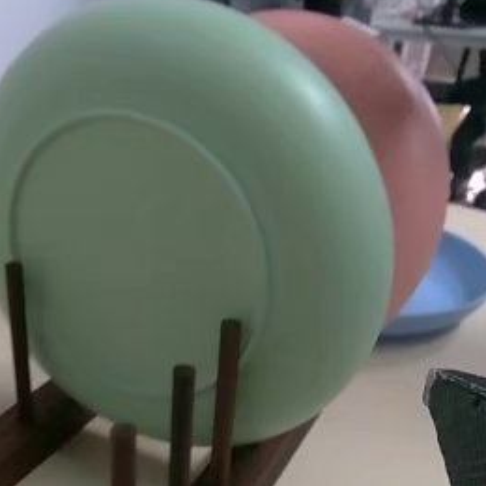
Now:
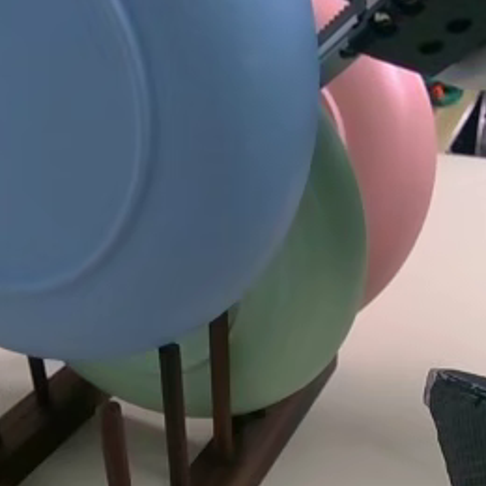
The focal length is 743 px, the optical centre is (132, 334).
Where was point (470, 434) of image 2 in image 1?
on the gripper
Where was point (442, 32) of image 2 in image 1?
moved
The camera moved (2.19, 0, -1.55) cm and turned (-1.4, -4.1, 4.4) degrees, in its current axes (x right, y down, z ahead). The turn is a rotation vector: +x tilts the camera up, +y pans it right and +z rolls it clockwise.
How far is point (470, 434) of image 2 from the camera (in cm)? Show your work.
Match in image 1: it moves with the camera, so can't triangulate
Depth ≈ 9.3 cm
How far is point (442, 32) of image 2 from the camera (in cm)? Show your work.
Match in image 1: it moved, so can't triangulate
Depth ≈ 19.9 cm
